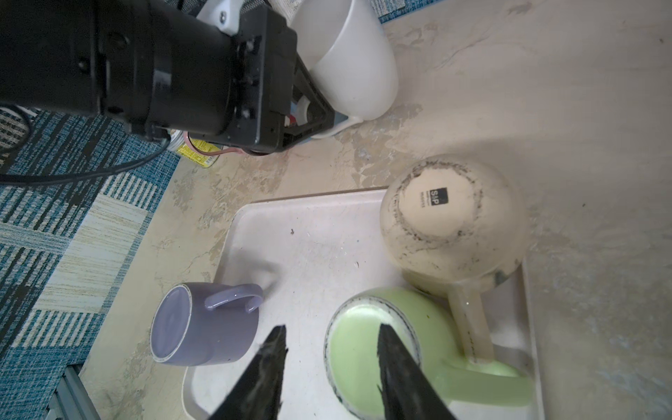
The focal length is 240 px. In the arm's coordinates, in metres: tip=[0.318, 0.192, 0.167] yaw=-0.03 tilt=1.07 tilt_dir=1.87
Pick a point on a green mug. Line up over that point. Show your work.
Green mug: at (349, 349)
Where the gripper would land: (372, 343)
Gap right in the image ≈ -0.014 m
Gap up in the image ≈ -0.002 m
Image right, in the arm's axes = (cos(yaw), sin(yaw)) = (cos(-0.03), sin(-0.03)) = (1.000, -0.030)
Image up, in the arm's axes = (-sin(yaw), cos(yaw)) = (0.030, 1.000)
Move = gap right × image right + gap up × image up = -0.014 × (1.000, -0.030) + (-0.002) × (0.030, 1.000) = (-0.014, -0.002) m
Goal = tip + move = (0.318, 0.192) + (-0.014, -0.002) = (0.304, 0.190) m
Length of the move = √((-0.014)² + (-0.002)²) = 0.014 m
Already lined up (within 0.02 m)? 0.014 < 0.02, so yes
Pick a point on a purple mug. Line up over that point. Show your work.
Purple mug: at (204, 323)
Where the gripper would land: (372, 343)
Gap right in the image ≈ -0.200 m
Gap up in the image ≈ 0.021 m
Image right, in the arm's axes = (cos(yaw), sin(yaw)) = (cos(-0.03), sin(-0.03)) = (1.000, -0.030)
Image up, in the arm's axes = (-sin(yaw), cos(yaw)) = (0.030, 1.000)
Move = gap right × image right + gap up × image up = -0.200 × (1.000, -0.030) + 0.021 × (0.030, 1.000) = (-0.199, 0.027) m
Goal = tip + move = (0.318, 0.192) + (-0.199, 0.027) = (0.119, 0.219) m
Length of the move = √((-0.199)² + 0.027²) = 0.201 m
Already lined up (within 0.02 m)? 0.201 ≥ 0.02, so no
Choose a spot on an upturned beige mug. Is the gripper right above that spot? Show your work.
Upturned beige mug: at (440, 207)
Where the gripper would land: (372, 343)
Gap right in the image ≈ 0.049 m
Gap up in the image ≈ 0.070 m
Image right, in the arm's axes = (cos(yaw), sin(yaw)) = (cos(-0.03), sin(-0.03)) = (1.000, -0.030)
Image up, in the arm's axes = (-sin(yaw), cos(yaw)) = (0.030, 1.000)
Move = gap right × image right + gap up × image up = 0.049 × (1.000, -0.030) + 0.070 × (0.030, 1.000) = (0.051, 0.069) m
Goal = tip + move = (0.318, 0.192) + (0.051, 0.069) = (0.369, 0.261) m
Length of the move = √(0.051² + 0.069²) = 0.086 m
Lined up (within 0.02 m)? 0.086 ≥ 0.02, so no
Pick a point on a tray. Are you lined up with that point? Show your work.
Tray: at (309, 232)
Where the gripper would land: (372, 343)
Gap right in the image ≈ -0.117 m
Gap up in the image ≈ 0.124 m
Image right, in the arm's axes = (cos(yaw), sin(yaw)) = (cos(-0.03), sin(-0.03)) = (1.000, -0.030)
Image up, in the arm's axes = (-sin(yaw), cos(yaw)) = (0.030, 1.000)
Move = gap right × image right + gap up × image up = -0.117 × (1.000, -0.030) + 0.124 × (0.030, 1.000) = (-0.113, 0.128) m
Goal = tip + move = (0.318, 0.192) + (-0.113, 0.128) = (0.205, 0.320) m
Length of the move = √((-0.113)² + 0.128²) = 0.171 m
Lined up (within 0.02 m)? 0.171 ≥ 0.02, so no
